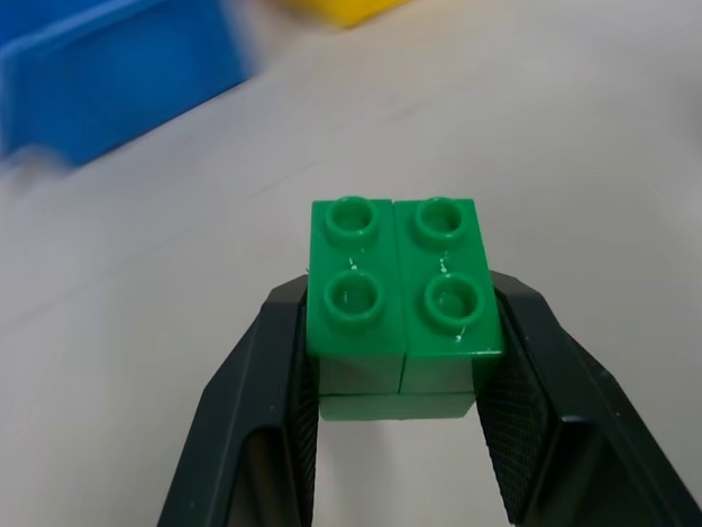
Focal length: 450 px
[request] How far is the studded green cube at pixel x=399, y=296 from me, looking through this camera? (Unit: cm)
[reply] 7.4
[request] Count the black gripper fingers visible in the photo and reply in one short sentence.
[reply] There are two black gripper fingers.
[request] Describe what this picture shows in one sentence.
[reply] A black gripper holds green toy building bricks above a pale surface, with a blurry blue bin and a yellow object in the background.
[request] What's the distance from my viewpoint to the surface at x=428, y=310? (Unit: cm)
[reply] 7.0
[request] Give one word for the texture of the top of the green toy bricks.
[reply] Studded
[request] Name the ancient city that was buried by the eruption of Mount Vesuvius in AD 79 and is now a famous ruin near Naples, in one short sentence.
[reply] The city was Pompeii.
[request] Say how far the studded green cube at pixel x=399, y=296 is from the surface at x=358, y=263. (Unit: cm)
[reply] 0.9
